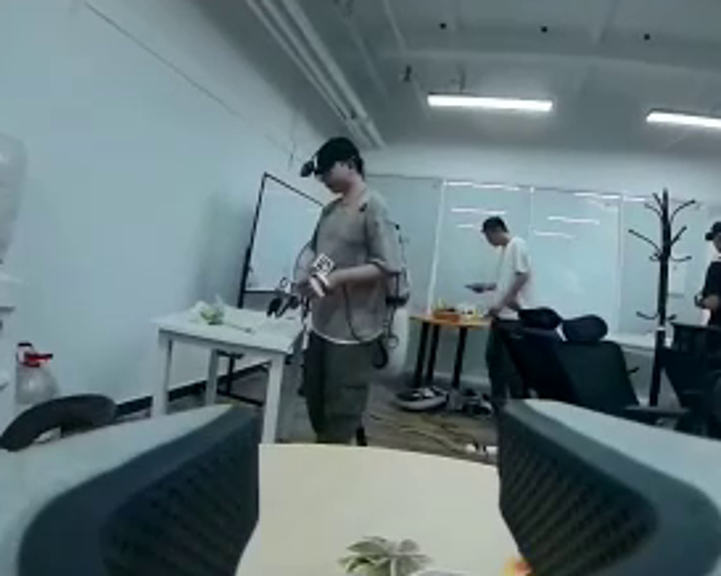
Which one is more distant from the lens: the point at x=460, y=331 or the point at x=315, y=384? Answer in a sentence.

I'd go with the point at x=460, y=331.

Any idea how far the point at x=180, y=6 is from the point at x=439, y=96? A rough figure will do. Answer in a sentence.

My estimate is 245 centimeters.

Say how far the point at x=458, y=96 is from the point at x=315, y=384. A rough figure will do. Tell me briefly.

Around 299 centimeters.

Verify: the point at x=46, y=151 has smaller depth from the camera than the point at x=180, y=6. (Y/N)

Y

